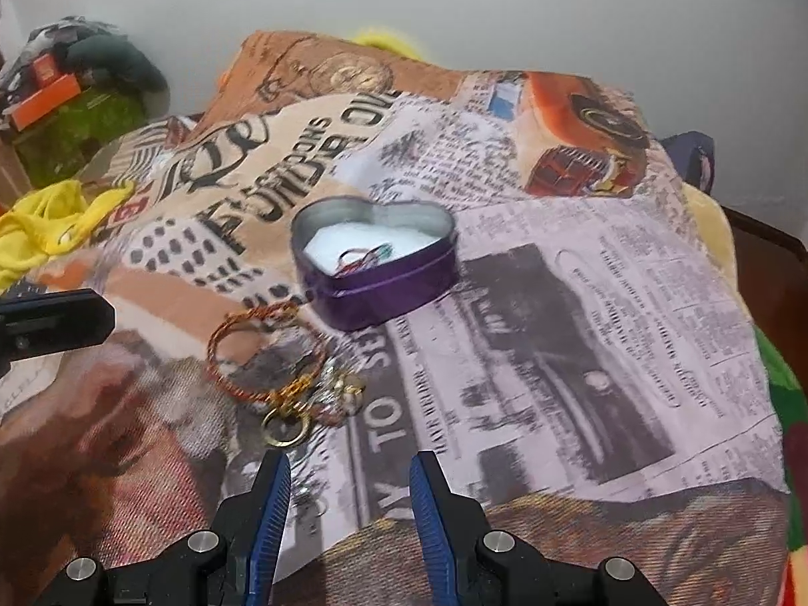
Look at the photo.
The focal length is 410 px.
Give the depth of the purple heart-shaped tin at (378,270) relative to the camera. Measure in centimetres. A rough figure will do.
20 centimetres
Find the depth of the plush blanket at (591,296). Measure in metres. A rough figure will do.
0.21 metres
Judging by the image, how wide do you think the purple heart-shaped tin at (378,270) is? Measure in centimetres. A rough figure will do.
9 centimetres
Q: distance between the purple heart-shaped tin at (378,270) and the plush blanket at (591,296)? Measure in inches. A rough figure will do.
5 inches
